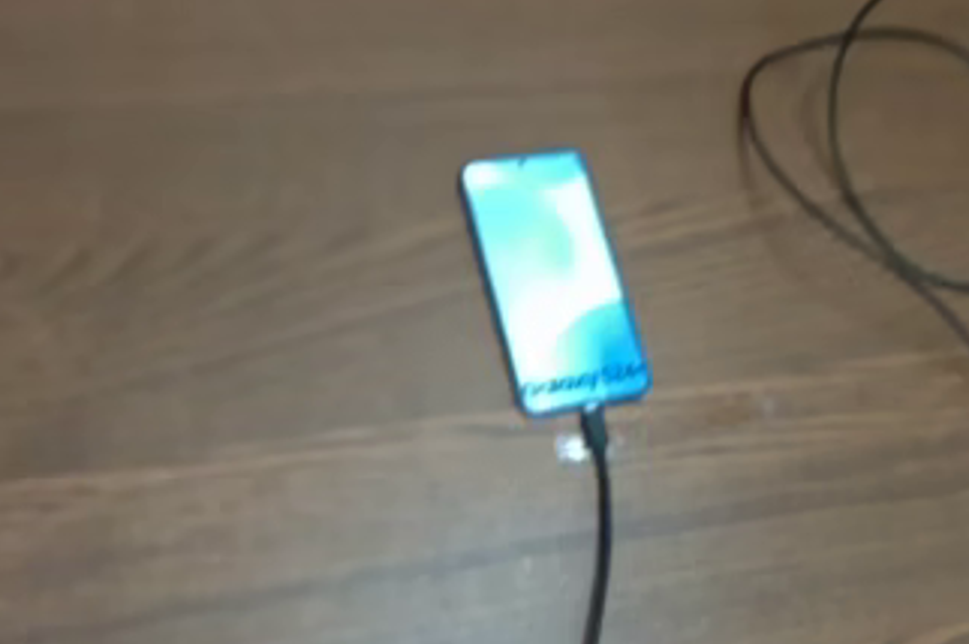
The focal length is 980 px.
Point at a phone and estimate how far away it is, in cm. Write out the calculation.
Location: (576, 353)
Endpoints: (488, 297), (616, 263)
Apparent size = √((616 - 488)² + (297 - 263)²) = 132 px
Real size ≈ 7.7 cm
Distance from the camera = focal length · real size / apparent size = 980 · 7.7 / 132 = 57.2 cm
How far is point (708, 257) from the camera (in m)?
0.59
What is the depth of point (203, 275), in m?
0.51
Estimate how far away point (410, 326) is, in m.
0.53
